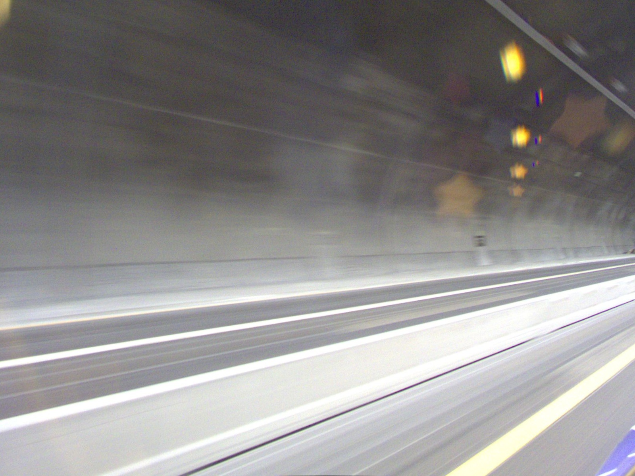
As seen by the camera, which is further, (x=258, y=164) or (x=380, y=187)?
(x=380, y=187)

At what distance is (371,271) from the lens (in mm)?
13808

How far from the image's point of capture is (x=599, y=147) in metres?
21.7

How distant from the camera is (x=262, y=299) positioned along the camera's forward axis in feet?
30.6

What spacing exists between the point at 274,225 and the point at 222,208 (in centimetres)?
169

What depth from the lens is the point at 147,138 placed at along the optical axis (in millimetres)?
8950

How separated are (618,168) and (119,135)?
1176 inches

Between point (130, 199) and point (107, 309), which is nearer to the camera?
point (107, 309)

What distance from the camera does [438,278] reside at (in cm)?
1377

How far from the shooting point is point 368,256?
45.9ft

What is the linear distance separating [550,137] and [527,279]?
28.2 feet

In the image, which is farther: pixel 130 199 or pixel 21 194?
pixel 130 199

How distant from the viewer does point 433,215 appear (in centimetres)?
1640

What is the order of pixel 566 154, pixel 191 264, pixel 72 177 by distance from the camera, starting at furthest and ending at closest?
pixel 566 154 → pixel 191 264 → pixel 72 177

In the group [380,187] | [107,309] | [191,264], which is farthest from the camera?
[380,187]

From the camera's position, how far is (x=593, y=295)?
24.1 ft

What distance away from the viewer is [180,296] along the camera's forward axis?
898 cm

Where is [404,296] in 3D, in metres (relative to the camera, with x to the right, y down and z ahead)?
(2.15, 1.38, 9.68)

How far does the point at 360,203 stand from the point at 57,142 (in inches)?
347

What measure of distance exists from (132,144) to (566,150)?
2066cm

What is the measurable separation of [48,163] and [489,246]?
17966 millimetres

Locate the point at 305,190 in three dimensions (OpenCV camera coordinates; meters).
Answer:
(-0.35, -1.40, 12.11)

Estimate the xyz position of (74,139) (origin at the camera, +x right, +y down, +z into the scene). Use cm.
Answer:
(-495, -195, 816)
